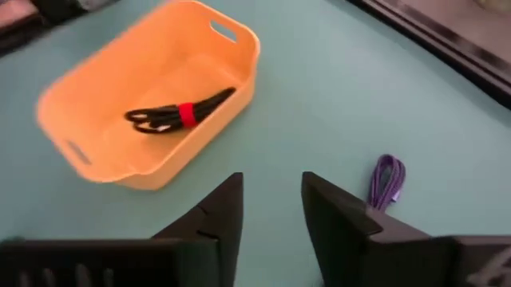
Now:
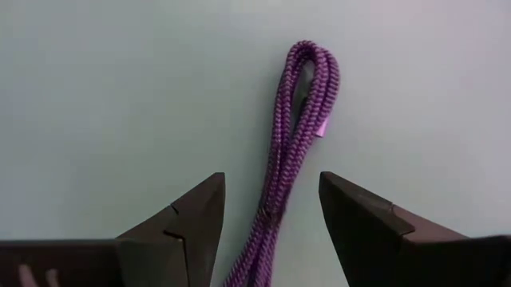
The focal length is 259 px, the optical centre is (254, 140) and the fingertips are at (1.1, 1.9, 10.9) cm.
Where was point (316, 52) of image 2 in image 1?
[393, 159]
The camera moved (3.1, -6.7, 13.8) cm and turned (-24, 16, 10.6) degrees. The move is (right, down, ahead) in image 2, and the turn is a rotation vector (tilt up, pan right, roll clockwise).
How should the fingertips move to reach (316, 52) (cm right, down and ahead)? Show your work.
Same point in image 1: (393, 159)
Lens distortion: small
With the camera's turn undone = (393, 159) rotated by (24, -16, -10.6) degrees = (307, 31)
Parallax in y = 31 - 52 = -21 px
Pixels from centre = 31 - 140 = -109 px
Depth = (focal length * move down - pixels from centre * move ahead) / parallax = (259 * (-6.7) - (-109) * 13.8) / (-21) = (-1735.3 - (-1504.2)) / (-21) = -231.1 / (-21) = 11.0 cm
Right of the camera = (x - centre x) * depth / focal length = (316 - 254) * 11.0 / 259 = 2.6 cm
Down from the camera = (y - centre y) * depth / focal length = (52 - 140) * 11.0 / 259 = -3.7 cm
From the fingertips = (right, down, depth) - fingertips = (2.6, -3.7, 11.0) - (1.1, 1.9, 10.9) = (1.5, -5.6, 0.1) cm
Between the fingers? no
